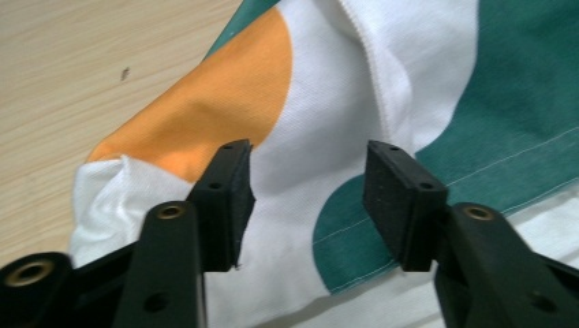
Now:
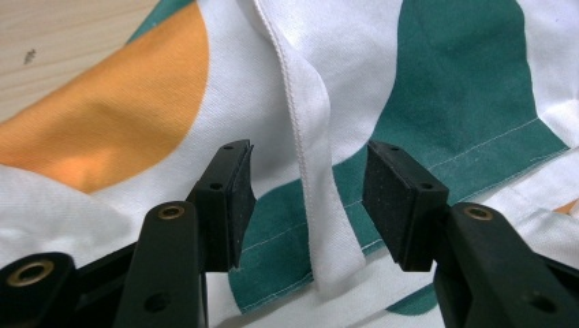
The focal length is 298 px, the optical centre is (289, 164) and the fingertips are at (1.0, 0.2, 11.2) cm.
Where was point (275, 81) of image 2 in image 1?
[354, 73]
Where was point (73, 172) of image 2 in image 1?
[177, 165]
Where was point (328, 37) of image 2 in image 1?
[405, 26]
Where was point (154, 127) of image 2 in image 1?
[245, 122]
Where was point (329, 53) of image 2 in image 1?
[406, 43]
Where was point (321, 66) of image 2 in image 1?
[399, 55]
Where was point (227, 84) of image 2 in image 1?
[309, 78]
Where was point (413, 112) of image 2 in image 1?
[494, 97]
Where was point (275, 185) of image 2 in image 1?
[352, 174]
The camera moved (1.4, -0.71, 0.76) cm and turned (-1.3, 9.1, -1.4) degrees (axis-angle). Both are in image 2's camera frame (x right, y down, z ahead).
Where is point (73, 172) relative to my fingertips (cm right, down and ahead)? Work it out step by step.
In image 1: (177, 165)
Lens distortion: too large to triangulate
Depth by eye ≈ 13.1 cm
Right of the camera = (x - centre x) * depth / focal length = (73 - 289) * 13.1 / 298 = -9.5 cm
Down from the camera = (y - centre y) * depth / focal length = (172 - 164) * 13.1 / 298 = 0.4 cm
From the fingertips = (right, down, depth) - fingertips = (-9.5, 0.4, 13.1) - (1.0, 0.2, 11.2) = (-10.5, 0.2, 1.9) cm
Is that point where the fingertips would close? no
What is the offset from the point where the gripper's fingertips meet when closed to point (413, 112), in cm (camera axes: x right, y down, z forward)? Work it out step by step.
In image 1: (494, 97)
Lens distortion: small, but the parallax is too slight for a reliable depth
Depth by eye ≈ 16.7 cm
Right of the camera = (x - centre x) * depth / focal length = (413 - 289) * 16.7 / 298 = 6.9 cm
Down from the camera = (y - centre y) * depth / focal length = (112 - 164) * 16.7 / 298 = -2.9 cm
From the fingertips = (right, down, depth) - fingertips = (6.9, -2.9, 16.7) - (1.0, 0.2, 11.2) = (5.9, -3.1, 5.5) cm
Is that point where the fingertips would close? no
